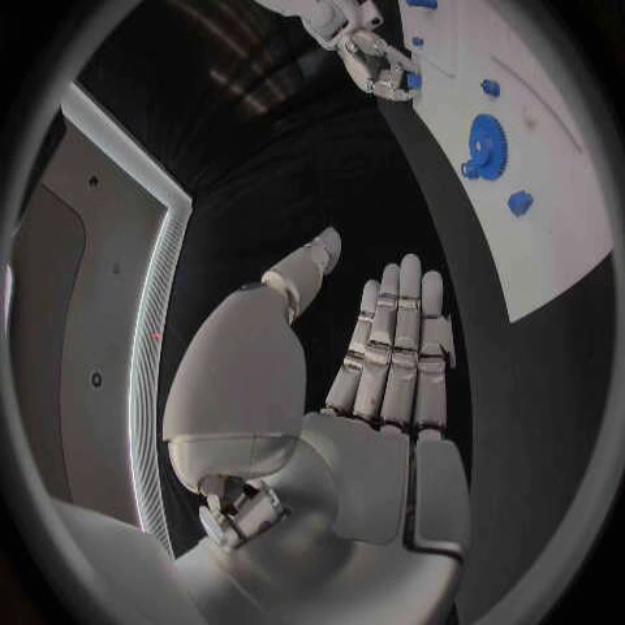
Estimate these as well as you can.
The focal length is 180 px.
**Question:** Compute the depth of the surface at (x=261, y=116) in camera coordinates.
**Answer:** 40 inches

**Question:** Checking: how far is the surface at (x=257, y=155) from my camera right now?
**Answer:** 48 inches

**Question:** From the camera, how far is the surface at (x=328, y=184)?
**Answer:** 33 inches

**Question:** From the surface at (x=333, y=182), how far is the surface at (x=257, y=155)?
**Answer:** 34 inches

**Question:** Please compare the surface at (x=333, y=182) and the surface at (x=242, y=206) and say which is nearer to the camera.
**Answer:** the surface at (x=333, y=182)

